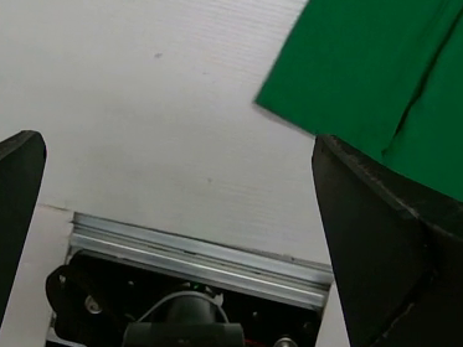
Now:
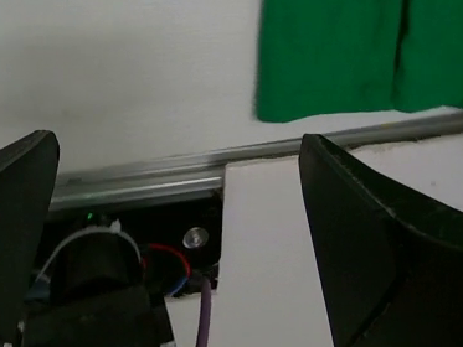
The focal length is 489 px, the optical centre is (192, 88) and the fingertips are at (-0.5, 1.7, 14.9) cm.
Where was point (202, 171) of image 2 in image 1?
[307, 285]
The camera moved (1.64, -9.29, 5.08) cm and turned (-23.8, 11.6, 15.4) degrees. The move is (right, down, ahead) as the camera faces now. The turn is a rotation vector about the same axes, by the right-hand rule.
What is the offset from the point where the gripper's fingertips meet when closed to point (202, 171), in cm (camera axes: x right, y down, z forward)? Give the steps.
Same point in image 1: (307, 285)
Lens distortion: small
With the camera's turn undone = (307, 285) rotated by (23.8, -11.6, -15.4) degrees = (219, 50)
Shift in y = 50 - 171 = -121 px
Pixels from centre = 50 - 88 = -38 px
Depth = (focal length × move down - pixels from centre × move ahead) / shift = (489 × (-9.29) - (-38) × 5.08) / (-121) = (-4542.81 - (-193.04)) / (-121) = -4349.77 / (-121) = 35.9 cm
Right of the camera = (x - centre x) × depth / focal length = (202 - 192) × 35.9 / 489 = 0.7 cm
Down from the camera = (y - centre y) × depth / focal length = (171 - 88) × 35.9 / 489 = 6.1 cm
Offset = (right, down, depth) - fingertips = (0.7, 6.1, 35.9) - (-0.5, 1.7, 14.9) = (1.2, 4.4, 21.0) cm
If I closed now, would that point be between the fingertips? no
